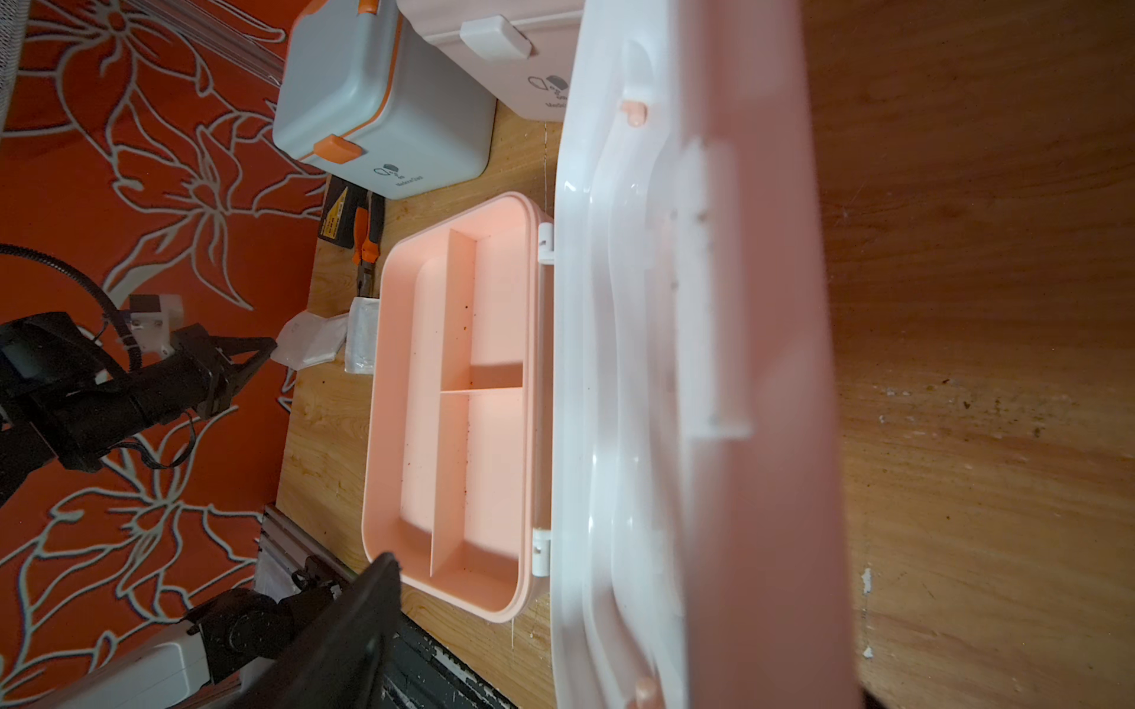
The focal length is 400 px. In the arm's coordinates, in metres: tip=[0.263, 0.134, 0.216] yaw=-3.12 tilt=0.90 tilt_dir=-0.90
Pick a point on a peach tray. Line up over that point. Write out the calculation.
Peach tray: pixel (459, 451)
Spot straight below the gripper: (751, 489)
Gap right in the image ≈ -0.155 m
Gap up in the image ≈ 0.020 m
Image right, in the arm's axes = (cos(yaw), sin(yaw)) = (cos(-3.12), sin(-3.12)) = (-1.000, -0.022)
Image up, in the arm's axes = (-sin(yaw), cos(yaw)) = (0.022, -1.000)
Move = gap right × image right + gap up × image up = -0.155 × (-1.000, -0.022) + 0.020 × (0.022, -1.000) = (0.155, -0.017) m
Goal = tip + move = (0.263, 0.134) + (0.155, -0.017) = (0.418, 0.117) m
Length of the move = √(0.155² + (-0.017)²) = 0.156 m
Lined up already (within 0.02 m)? 0.156 ≥ 0.02, so no
